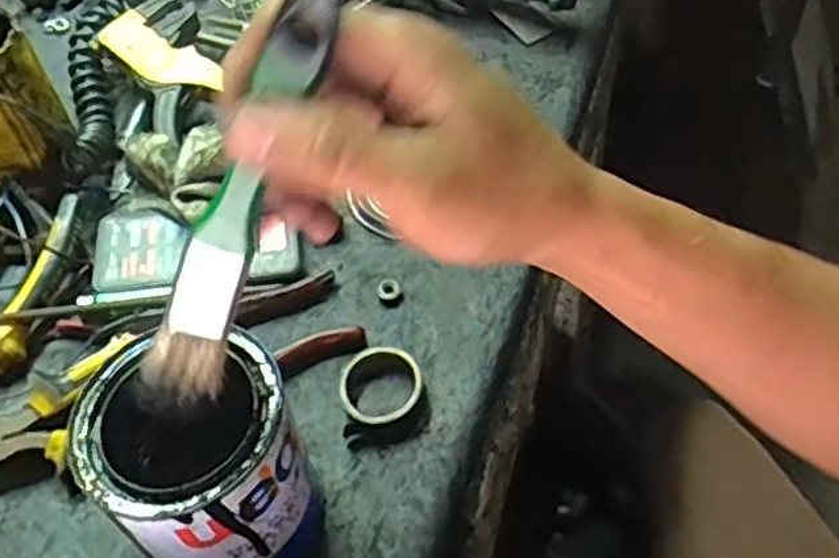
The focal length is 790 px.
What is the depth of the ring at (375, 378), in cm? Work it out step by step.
Edge pixels: (384, 346), (384, 441)
Actual span ≈ 5.0 cm
Apparent span = 441 - 346 = 95 px
Distance from the camera = focal length · actual span / apparent span = 790 · 5.0 / 95 = 41.6 cm
